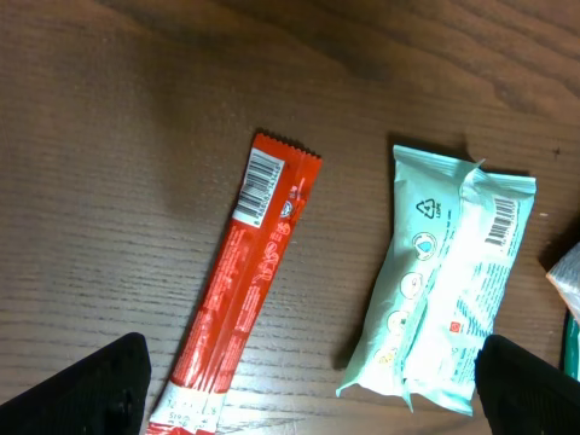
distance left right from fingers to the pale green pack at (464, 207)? For the pale green pack at (464, 207): 73 mm right.
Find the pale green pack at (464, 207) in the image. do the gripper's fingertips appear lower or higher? In the image, the gripper's fingertips appear lower than the pale green pack at (464, 207).
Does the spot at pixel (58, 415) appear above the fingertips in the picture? No.
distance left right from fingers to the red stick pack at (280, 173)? For the red stick pack at (280, 173): 13 mm left.
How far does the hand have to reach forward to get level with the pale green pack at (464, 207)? About 97 mm, forward only.
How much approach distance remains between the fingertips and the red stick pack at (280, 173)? 100 mm forward.
